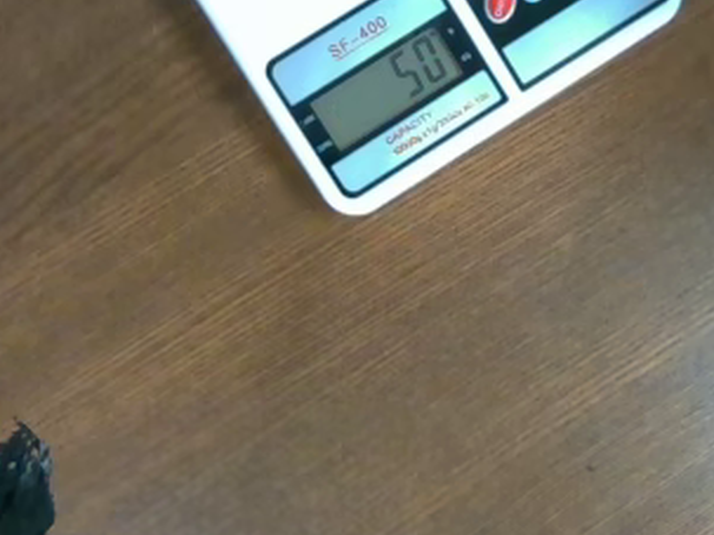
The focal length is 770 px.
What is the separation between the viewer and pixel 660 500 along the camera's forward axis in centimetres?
28.2

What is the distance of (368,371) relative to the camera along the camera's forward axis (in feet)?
0.94

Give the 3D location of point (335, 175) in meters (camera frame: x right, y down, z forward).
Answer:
(-0.007, -0.032, 0.269)

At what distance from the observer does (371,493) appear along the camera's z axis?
0.28 meters

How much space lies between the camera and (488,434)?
28.4 cm

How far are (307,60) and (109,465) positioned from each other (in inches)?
6.37

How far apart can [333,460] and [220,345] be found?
59 millimetres

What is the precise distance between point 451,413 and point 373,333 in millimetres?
41

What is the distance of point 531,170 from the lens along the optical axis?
0.28 m

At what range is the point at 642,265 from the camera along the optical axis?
0.28m

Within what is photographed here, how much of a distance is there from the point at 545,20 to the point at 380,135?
0.238ft

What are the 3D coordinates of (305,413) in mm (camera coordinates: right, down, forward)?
(-18, 53, 286)

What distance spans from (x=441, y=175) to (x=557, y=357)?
0.08 m

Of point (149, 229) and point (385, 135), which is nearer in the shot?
point (385, 135)

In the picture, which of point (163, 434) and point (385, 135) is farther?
point (163, 434)

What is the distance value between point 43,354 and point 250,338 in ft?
0.25

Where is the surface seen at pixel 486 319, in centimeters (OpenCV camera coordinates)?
(4.9, 1.9, 28.4)

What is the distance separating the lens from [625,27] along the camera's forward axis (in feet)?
0.87

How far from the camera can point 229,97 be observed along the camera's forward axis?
28.7cm

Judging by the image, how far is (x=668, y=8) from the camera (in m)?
0.27
